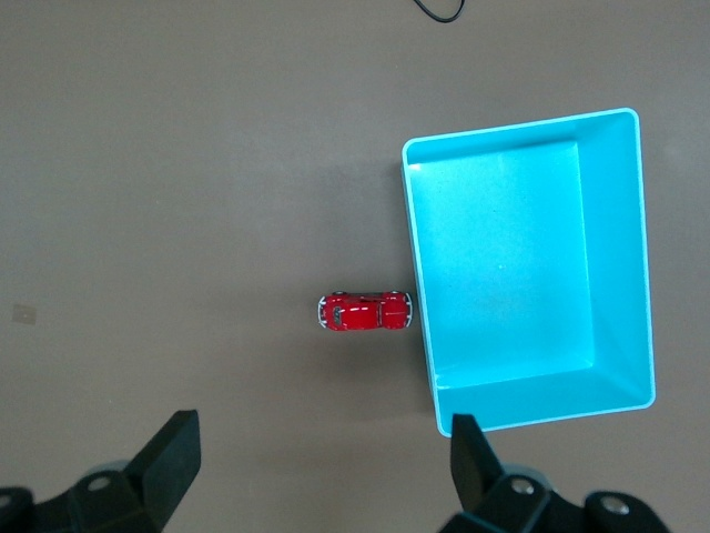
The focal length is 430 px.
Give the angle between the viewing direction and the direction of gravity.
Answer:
6 deg
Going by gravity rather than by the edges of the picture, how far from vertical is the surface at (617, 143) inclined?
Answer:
5 deg
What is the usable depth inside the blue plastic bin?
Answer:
4in
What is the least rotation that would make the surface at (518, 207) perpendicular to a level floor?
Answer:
89 deg
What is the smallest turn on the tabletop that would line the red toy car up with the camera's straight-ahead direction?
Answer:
89 deg
